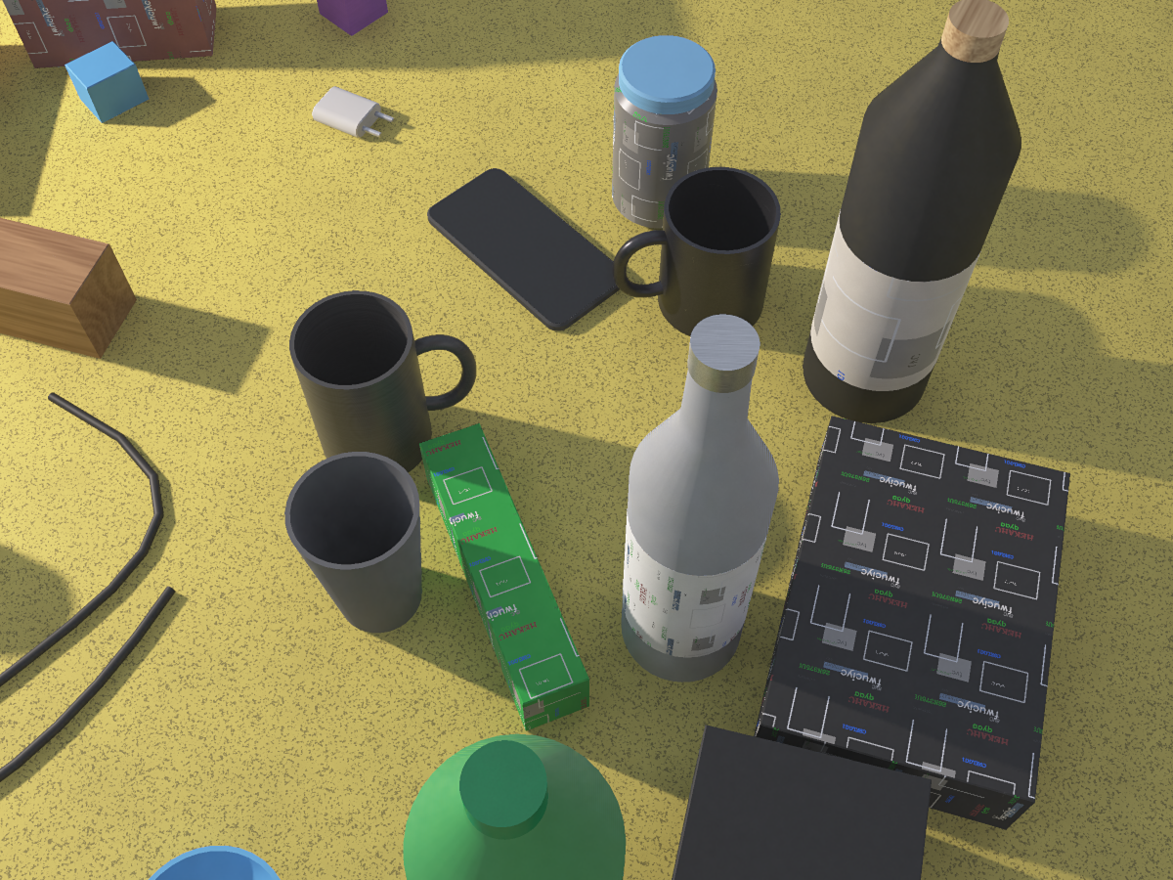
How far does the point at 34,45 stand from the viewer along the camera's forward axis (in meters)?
1.046

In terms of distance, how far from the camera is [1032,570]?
0.752 m

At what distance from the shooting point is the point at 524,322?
0.923 m

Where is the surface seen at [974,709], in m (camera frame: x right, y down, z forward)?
(0.218, 0.152, 0.706)

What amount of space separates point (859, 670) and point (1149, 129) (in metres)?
0.580

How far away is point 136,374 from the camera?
2.948 feet

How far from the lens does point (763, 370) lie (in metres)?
0.900

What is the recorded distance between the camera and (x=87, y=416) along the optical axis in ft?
2.860

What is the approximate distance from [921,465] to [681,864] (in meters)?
0.301

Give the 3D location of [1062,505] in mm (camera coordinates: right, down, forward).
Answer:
(294, 40, 776)

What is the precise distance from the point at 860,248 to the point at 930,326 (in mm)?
78

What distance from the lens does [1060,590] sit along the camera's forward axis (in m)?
0.808

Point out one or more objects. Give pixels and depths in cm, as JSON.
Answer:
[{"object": "bottle", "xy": [698, 513], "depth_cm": 60.7}, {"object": "mug", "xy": [364, 353], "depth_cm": 84.6}]

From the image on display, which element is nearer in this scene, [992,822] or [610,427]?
[992,822]

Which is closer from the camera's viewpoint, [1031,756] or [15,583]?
[1031,756]

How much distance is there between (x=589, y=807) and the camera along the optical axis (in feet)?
1.565

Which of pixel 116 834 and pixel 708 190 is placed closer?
pixel 116 834

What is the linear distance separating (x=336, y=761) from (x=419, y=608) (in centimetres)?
10.8
